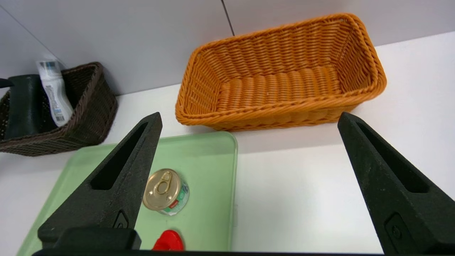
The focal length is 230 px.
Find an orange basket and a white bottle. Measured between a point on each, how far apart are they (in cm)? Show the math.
Orange basket: at (278, 77), depth ≈ 45.2 cm
White bottle: at (51, 77), depth ≈ 50.5 cm
Difference across the image ≈ 49.1 cm
Depth difference = 50.5 − 45.2 = 5.3 cm
Straight-line distance = √(difference across the image² + depth difference²) = √(49.1² + 5.3²) = 49.4 cm
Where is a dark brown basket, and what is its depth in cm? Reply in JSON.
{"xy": [84, 132], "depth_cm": 46.1}
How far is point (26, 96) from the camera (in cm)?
51.7
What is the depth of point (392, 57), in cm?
41.5
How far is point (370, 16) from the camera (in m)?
0.40
